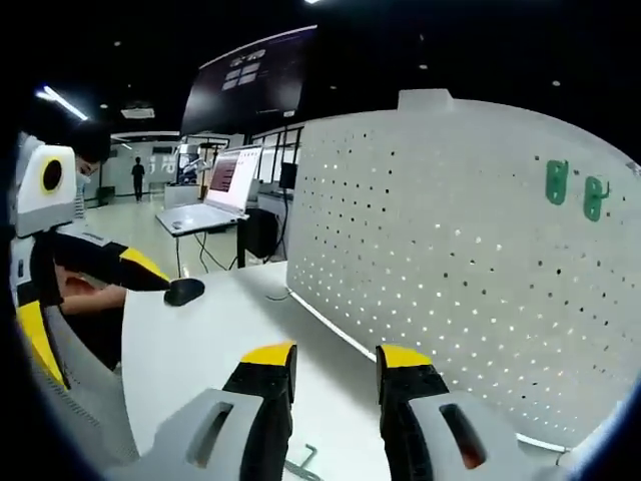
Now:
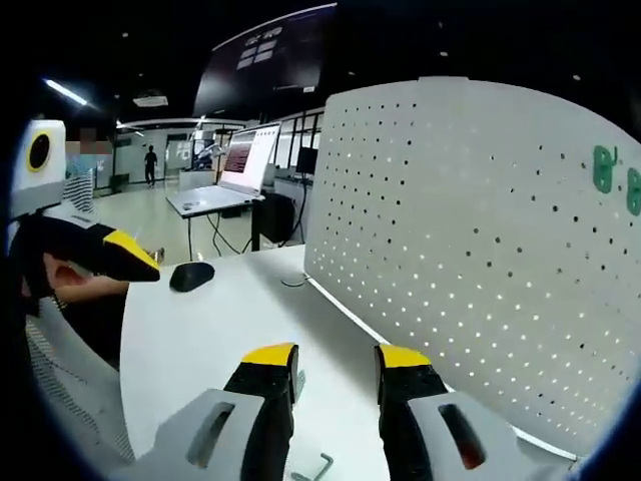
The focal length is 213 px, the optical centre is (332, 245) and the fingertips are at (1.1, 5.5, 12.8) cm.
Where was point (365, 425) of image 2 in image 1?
[352, 428]
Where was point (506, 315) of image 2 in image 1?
[483, 328]
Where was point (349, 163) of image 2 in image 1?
[330, 189]
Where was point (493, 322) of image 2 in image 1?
[471, 334]
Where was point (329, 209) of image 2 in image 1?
[309, 230]
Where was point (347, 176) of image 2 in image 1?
[328, 201]
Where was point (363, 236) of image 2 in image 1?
[343, 256]
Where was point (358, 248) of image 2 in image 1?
[338, 266]
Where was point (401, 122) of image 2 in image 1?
[377, 151]
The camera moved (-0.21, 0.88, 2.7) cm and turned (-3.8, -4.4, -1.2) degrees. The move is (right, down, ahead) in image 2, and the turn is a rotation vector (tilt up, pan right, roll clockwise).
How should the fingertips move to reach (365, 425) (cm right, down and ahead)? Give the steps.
In image 1: (352, 428)
Lens distortion: too large to triangulate
Depth by eye ≈ 16.7 cm
Right of the camera ≈ 3.5 cm
Down from the camera ≈ 19.5 cm
Offset = (right, down, depth) − fingertips = (3.5, 19.5, 16.7) − (1.1, 5.5, 12.8) = (2.4, 14.0, 3.9) cm
Would closing now pinch that exact spot? no
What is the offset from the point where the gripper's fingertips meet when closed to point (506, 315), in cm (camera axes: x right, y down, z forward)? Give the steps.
In image 1: (483, 328)
Lens distortion: too large to triangulate
Depth by eye ≈ 15.4 cm
Right of the camera ≈ 17.7 cm
Down from the camera ≈ 7.1 cm
Offset = (right, down, depth) − fingertips = (17.7, 7.1, 15.4) − (1.1, 5.5, 12.8) = (16.6, 1.6, 2.6) cm
Would closing now pinch that exact spot? no
